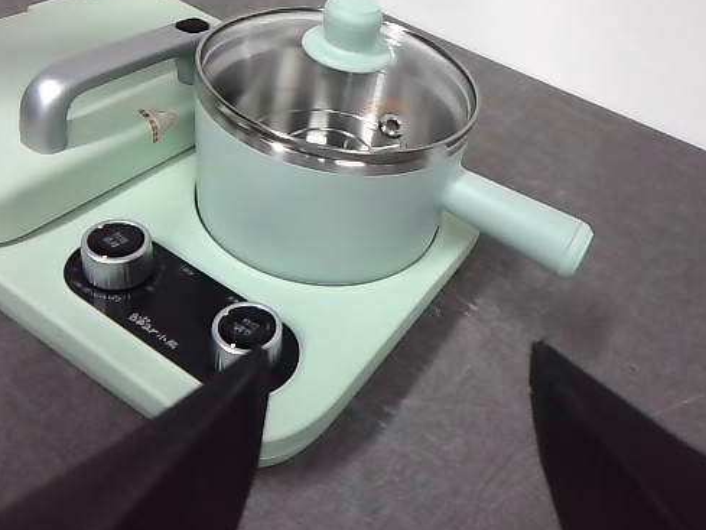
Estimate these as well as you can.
> what move, relative to the hand itself, reaches the lid seen at x=344, y=75
(Unit: meters)
Left 0.032 m; up 0.008 m; forward 0.277 m
